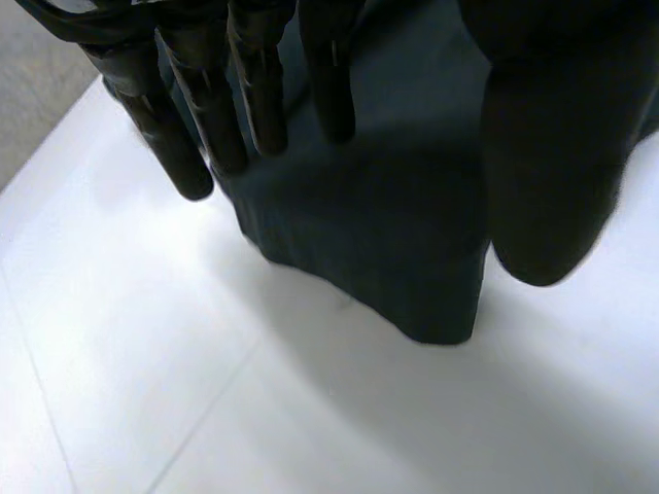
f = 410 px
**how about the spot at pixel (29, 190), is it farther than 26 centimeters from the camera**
Yes

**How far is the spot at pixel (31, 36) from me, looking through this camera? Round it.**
51 centimeters.

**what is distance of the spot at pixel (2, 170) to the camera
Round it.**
The camera is 55 centimeters from the spot at pixel (2, 170).

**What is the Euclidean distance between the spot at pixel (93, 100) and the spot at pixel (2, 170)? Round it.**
Approximately 16 centimeters.

